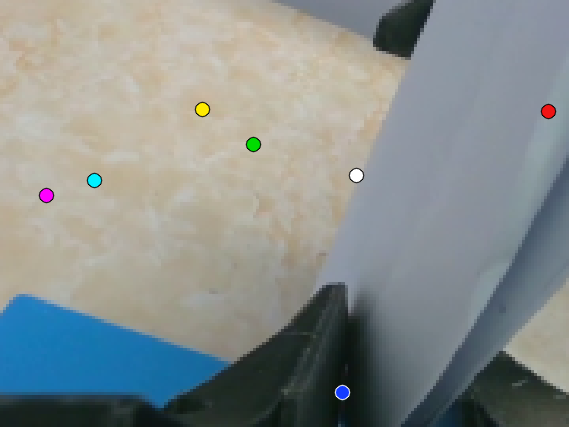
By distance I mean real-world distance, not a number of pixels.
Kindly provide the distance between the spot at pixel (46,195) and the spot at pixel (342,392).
Roughly 32.9 cm.

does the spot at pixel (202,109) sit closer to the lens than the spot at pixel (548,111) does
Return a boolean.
False

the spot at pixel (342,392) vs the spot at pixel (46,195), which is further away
The spot at pixel (46,195).

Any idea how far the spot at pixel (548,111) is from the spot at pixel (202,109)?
Roughly 44.0 cm.

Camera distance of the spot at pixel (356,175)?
Roughly 46.9 cm.

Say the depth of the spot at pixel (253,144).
Roughly 47.2 cm.

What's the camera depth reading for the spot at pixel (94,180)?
Roughly 41.9 cm.

